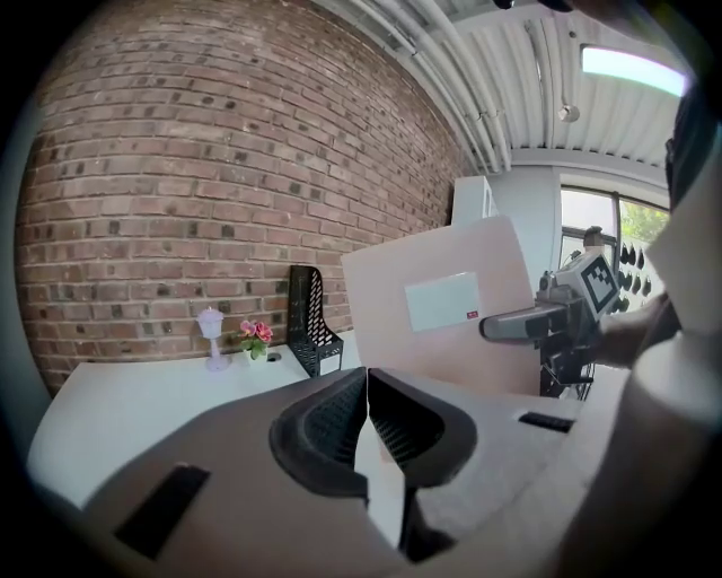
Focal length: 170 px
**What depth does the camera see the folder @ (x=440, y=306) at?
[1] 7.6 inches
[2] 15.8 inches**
1

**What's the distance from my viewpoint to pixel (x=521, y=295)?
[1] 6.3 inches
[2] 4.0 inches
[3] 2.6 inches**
1

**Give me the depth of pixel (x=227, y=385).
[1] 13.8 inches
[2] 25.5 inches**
1

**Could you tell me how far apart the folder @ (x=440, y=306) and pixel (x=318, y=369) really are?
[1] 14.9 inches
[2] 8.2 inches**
1

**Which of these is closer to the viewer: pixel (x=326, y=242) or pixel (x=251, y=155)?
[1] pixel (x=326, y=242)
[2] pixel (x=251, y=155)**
2

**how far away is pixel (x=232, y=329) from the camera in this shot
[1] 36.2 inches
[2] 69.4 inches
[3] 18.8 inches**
3

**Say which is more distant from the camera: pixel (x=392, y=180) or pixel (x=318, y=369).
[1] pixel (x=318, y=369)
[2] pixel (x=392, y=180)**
2

